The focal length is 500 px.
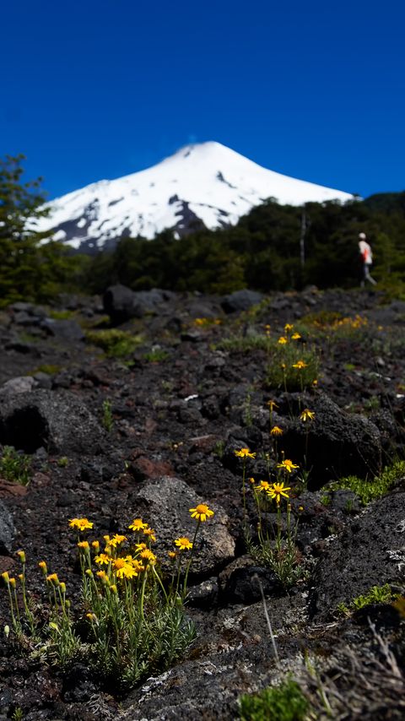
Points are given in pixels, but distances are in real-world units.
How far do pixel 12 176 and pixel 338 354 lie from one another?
16.2 meters

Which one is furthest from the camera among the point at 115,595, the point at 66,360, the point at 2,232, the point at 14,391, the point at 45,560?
the point at 2,232

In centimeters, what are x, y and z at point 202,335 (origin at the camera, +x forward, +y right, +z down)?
(1055, -1, -53)

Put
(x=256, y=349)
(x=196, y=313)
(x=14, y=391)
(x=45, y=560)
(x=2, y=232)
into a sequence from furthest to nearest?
(x=2, y=232)
(x=196, y=313)
(x=256, y=349)
(x=14, y=391)
(x=45, y=560)

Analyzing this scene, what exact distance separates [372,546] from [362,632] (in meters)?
0.91

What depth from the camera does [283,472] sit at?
4.58 m

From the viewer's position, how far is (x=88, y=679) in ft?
8.67

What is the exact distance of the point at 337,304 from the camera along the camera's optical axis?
1376 cm

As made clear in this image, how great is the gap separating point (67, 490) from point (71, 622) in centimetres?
169

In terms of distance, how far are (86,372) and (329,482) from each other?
4778 mm

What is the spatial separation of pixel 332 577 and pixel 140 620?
44.3 inches

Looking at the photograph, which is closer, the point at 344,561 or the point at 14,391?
the point at 344,561

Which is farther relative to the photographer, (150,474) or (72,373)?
(72,373)

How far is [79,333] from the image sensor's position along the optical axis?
14.4 meters

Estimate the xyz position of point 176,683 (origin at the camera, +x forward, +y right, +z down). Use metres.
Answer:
(2.45, -0.13, 1.58)

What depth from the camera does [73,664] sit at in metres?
2.73

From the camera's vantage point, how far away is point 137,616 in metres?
2.73

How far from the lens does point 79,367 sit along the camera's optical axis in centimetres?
917

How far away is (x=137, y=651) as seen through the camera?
2.71 metres

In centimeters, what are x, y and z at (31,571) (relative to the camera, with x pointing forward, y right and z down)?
(351, -120, 148)

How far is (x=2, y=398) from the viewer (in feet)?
20.1

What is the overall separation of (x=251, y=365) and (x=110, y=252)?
65.4 meters

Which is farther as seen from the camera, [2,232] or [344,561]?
[2,232]
